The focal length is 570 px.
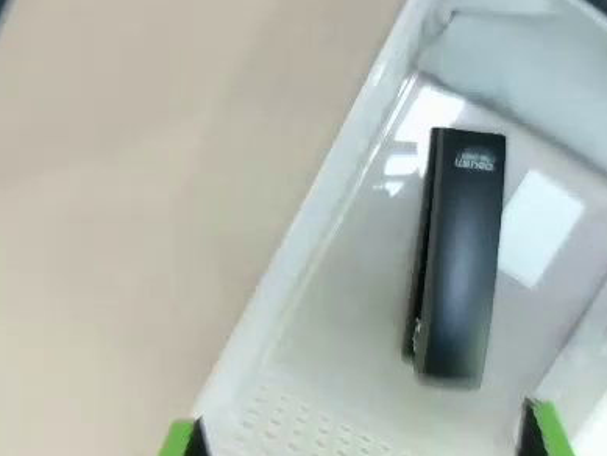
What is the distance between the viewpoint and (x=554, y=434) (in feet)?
0.37

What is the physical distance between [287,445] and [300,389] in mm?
49

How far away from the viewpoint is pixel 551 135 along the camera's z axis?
0.24 m

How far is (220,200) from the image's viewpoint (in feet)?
0.93

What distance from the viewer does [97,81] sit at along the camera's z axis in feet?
0.93

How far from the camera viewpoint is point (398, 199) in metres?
0.27

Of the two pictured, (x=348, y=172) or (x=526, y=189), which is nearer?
(x=348, y=172)

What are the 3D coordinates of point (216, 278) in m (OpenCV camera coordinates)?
(-0.045, 0.026, 0.291)

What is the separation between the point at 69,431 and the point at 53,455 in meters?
0.03

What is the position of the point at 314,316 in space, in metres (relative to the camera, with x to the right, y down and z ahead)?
(0.005, 0.045, 0.286)

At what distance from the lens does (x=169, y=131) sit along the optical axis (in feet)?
0.93

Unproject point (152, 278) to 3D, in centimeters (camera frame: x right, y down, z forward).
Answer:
(-8.1, 2.7, 29.6)

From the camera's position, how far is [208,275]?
291 millimetres

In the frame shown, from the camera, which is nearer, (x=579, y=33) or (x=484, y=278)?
(x=579, y=33)

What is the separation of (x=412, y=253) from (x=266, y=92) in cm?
10.7

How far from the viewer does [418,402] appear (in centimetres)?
28.8

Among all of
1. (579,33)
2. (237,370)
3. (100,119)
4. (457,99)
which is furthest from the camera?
(100,119)

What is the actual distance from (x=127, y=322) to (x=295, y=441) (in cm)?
11.7

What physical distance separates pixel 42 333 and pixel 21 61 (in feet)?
0.52

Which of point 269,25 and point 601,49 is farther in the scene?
point 269,25

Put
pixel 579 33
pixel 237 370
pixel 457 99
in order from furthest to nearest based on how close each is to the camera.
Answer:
pixel 457 99, pixel 237 370, pixel 579 33

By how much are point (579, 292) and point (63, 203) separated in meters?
0.28

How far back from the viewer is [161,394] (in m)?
0.30
